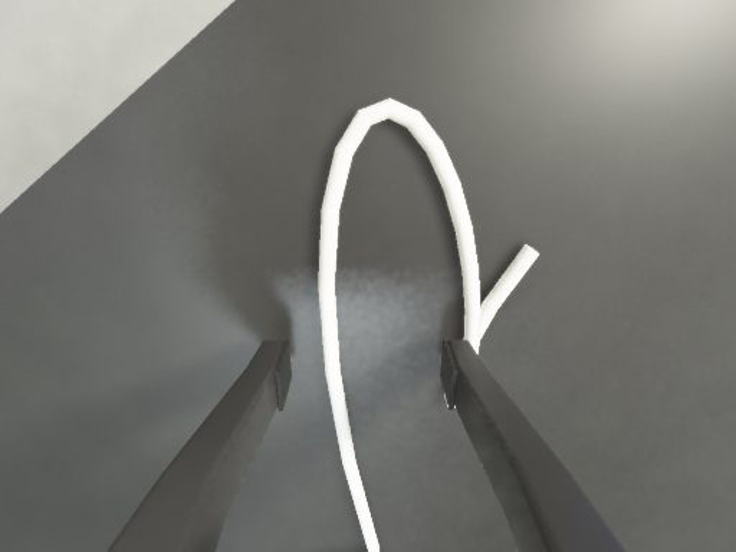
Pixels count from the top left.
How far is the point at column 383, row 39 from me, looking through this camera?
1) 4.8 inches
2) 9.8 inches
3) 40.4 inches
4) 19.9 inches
1
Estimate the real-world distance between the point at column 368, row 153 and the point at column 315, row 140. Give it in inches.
0.7 inches
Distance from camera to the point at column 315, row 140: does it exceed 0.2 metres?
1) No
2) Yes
1
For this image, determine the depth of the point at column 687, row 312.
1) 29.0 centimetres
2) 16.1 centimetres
2
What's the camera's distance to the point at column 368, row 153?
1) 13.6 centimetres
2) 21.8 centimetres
1
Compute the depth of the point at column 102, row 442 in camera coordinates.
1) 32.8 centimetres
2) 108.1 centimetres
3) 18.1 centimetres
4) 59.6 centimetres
3
